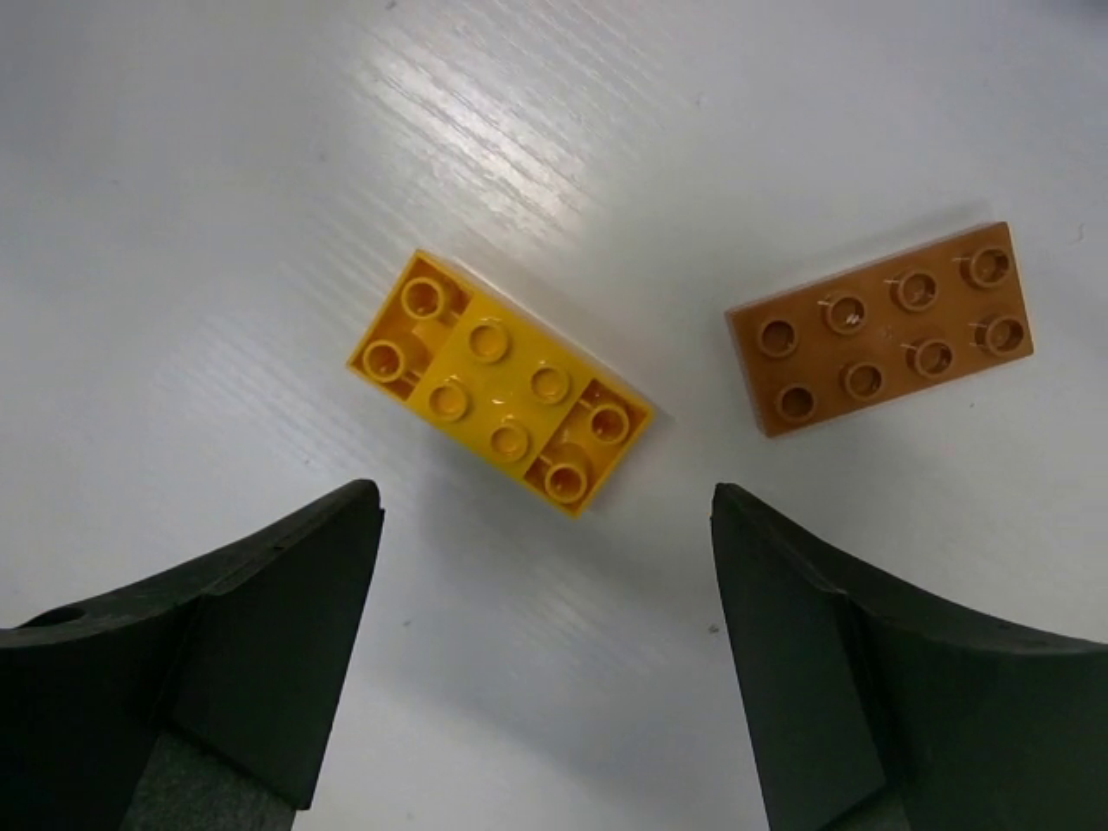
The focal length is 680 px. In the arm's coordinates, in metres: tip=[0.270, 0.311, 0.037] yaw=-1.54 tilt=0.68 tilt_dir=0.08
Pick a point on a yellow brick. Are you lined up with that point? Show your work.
Yellow brick: pixel (447, 347)
Where the gripper would land if it went straight down: (545, 489)
Error right in the picture ≈ -0.021 m
Error up in the picture ≈ 0.033 m
Picture right, in the arm's axes = (cos(yaw), sin(yaw)) = (cos(-1.54), sin(-1.54)) = (0.031, -1.000)
Picture up, in the arm's axes = (-sin(yaw), cos(yaw)) = (1.000, 0.031)
Move = error right * picture right + error up * picture up = -0.021 * (0.031, -1.000) + 0.033 * (1.000, 0.031) = (0.032, 0.022) m
Goal = tip + move = (0.270, 0.311) + (0.032, 0.022) = (0.302, 0.333) m
Distance to move = sqrt(0.032^2 + 0.022^2) = 0.039 m
Lined up (within 0.02 m)? 0.039 >= 0.02, so no
